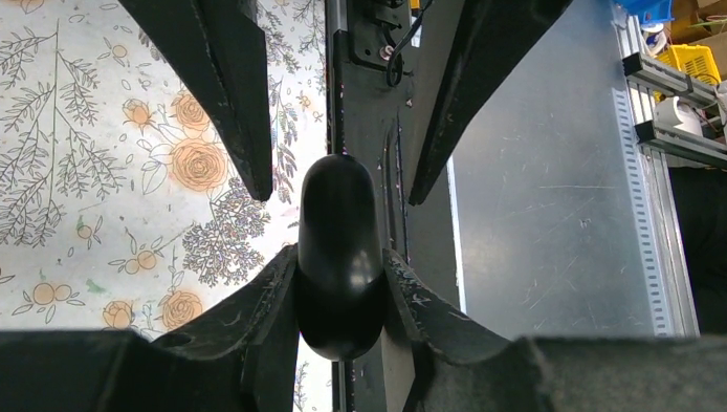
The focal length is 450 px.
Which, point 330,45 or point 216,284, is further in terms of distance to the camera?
point 330,45

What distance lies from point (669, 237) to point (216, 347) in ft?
2.54

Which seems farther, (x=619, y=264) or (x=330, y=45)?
(x=619, y=264)

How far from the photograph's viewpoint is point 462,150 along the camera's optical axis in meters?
0.48

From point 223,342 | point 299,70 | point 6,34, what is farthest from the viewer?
point 299,70

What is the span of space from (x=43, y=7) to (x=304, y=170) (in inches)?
8.43

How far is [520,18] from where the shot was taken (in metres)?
0.08

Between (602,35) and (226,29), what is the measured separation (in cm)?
75.3

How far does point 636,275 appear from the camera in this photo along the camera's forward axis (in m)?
0.61

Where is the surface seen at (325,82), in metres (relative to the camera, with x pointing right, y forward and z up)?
(-0.035, 0.404, 0.111)

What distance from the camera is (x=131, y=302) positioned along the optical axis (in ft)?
0.95

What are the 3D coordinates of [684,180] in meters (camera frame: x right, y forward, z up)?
(0.533, 0.761, 0.042)

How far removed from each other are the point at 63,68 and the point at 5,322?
166mm

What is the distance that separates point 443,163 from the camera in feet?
0.41

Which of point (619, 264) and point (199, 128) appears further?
point (619, 264)

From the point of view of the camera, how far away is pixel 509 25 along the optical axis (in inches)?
3.36

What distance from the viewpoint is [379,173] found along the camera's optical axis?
415 millimetres

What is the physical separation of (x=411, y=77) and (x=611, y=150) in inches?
13.91

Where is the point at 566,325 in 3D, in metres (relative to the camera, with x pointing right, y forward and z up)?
(0.227, 0.511, -0.134)

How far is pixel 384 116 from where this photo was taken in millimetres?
430

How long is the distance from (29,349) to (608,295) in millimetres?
633

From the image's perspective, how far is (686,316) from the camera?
25.93 inches

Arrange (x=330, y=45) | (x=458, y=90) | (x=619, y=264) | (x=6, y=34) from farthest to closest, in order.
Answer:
(x=619, y=264) → (x=330, y=45) → (x=6, y=34) → (x=458, y=90)
